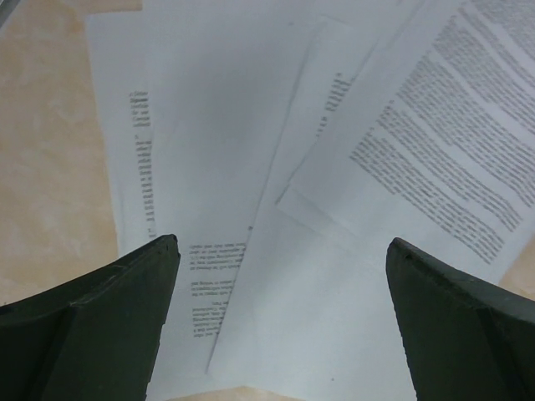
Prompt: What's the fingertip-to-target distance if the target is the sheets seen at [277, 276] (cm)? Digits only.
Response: 14.6

